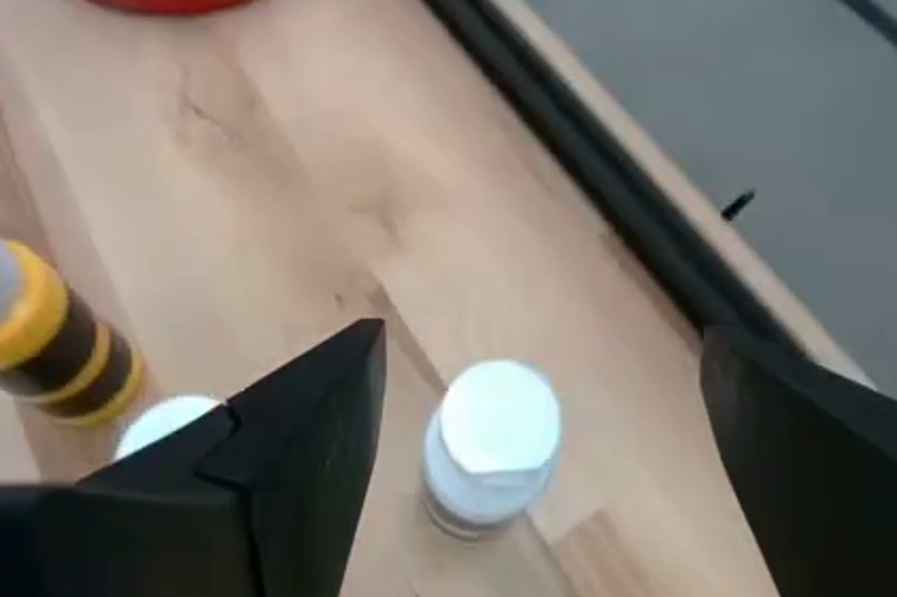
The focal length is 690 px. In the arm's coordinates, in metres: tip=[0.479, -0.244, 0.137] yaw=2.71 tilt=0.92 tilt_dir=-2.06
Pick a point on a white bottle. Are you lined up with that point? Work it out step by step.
White bottle: pixel (494, 432)
Going straight down, the gripper lands at: (516, 435)
Gap right in the image ≈ -0.005 m
Gap up in the image ≈ 0.001 m
Image right, in the arm's axes = (cos(yaw), sin(yaw)) = (cos(2.71), sin(2.71)) = (-0.908, 0.418)
Image up, in the arm's axes = (-sin(yaw), cos(yaw)) = (-0.418, -0.908)
Move = gap right × image right + gap up × image up = -0.005 × (-0.908, 0.418) + 0.001 × (-0.418, -0.908) = (0.004, -0.003) m
Target = tip + move = (0.479, -0.244) + (0.004, -0.003) = (0.483, -0.247) m
Distance to move = √(0.004² + (-0.003)²) = 0.005 m
Lined up (within 0.02 m)? 0.005 < 0.02, so yes
